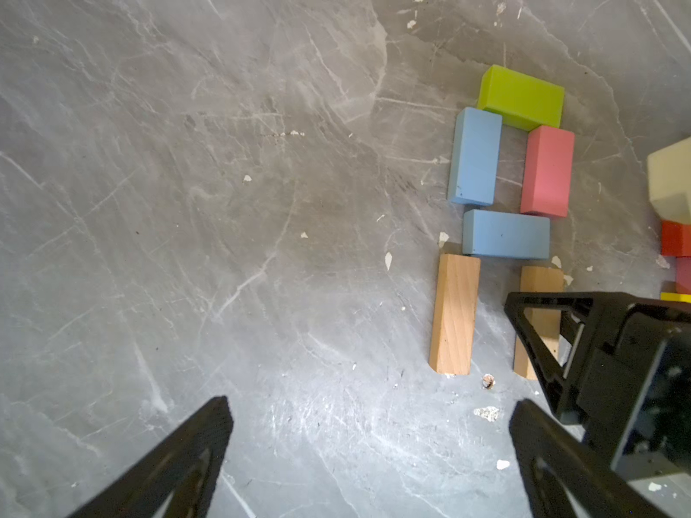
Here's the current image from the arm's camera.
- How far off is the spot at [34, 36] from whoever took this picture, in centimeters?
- It's 18.2 centimeters away.
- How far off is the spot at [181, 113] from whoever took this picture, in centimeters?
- It's 19.0 centimeters away.
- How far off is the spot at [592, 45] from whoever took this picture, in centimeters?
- It's 22.0 centimeters away.
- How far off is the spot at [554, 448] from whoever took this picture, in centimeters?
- It's 6.8 centimeters away.
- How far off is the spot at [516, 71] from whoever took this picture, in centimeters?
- It's 21.4 centimeters away.
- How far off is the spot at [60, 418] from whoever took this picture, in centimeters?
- It's 18.3 centimeters away.
